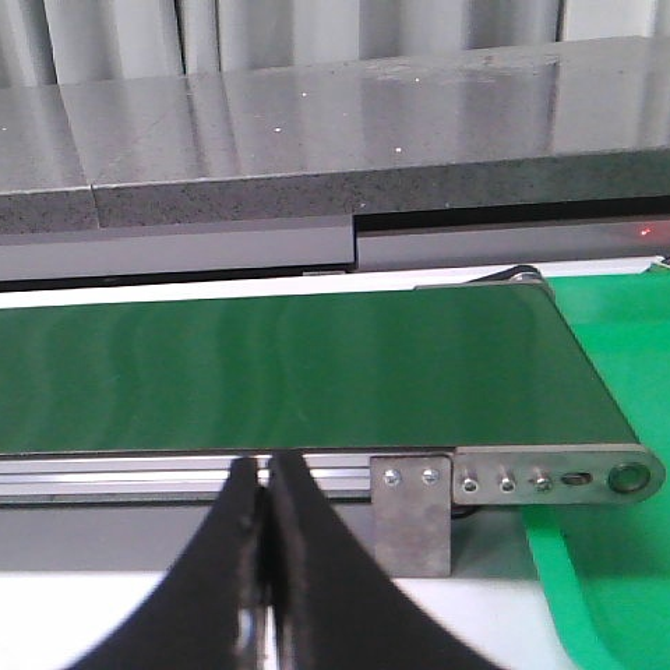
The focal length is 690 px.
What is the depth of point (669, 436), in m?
0.384
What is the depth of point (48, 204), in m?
0.593
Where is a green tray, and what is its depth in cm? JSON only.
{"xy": [626, 571], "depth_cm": 30.6}
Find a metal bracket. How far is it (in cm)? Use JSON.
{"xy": [409, 485], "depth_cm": 29.3}
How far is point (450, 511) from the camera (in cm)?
29.8
